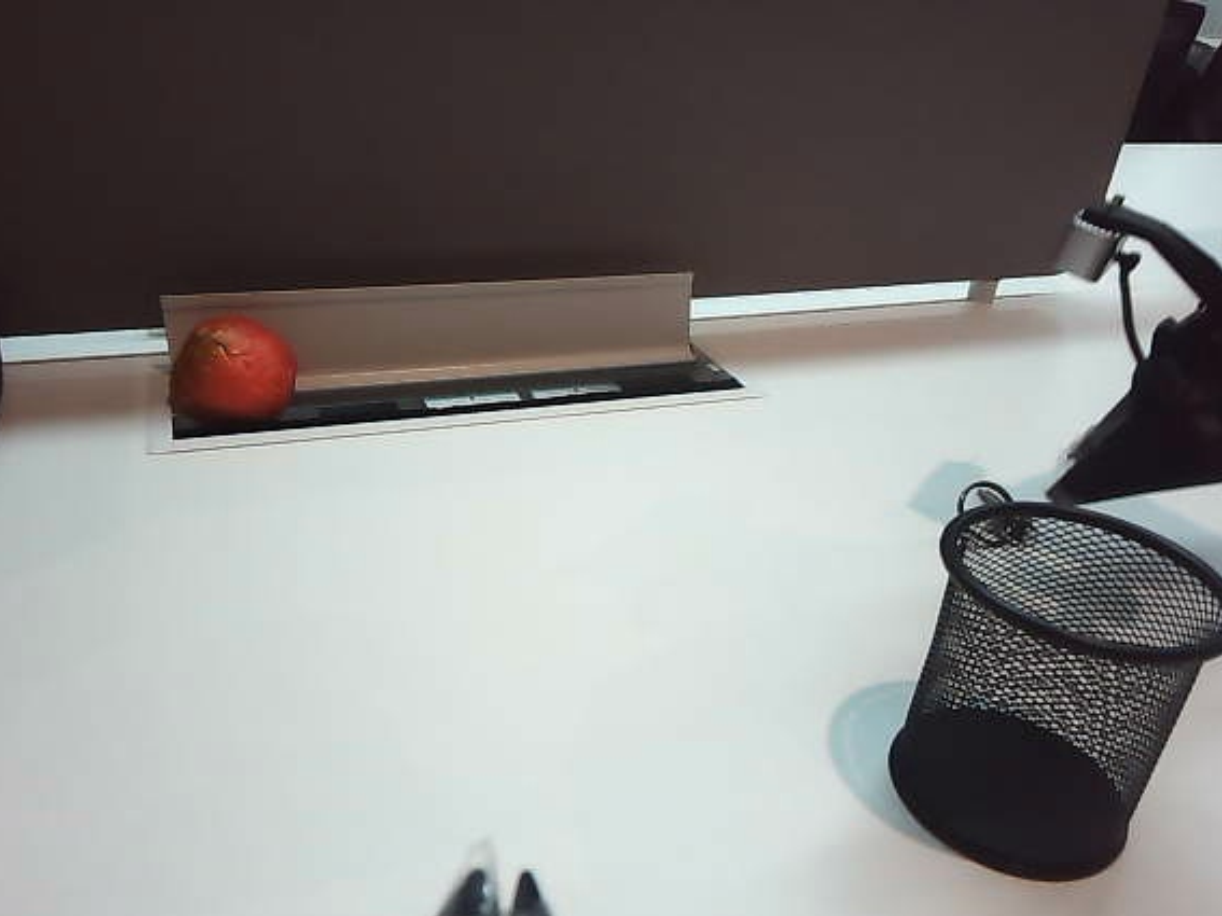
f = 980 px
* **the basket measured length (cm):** 12.7
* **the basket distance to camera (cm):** 28.4
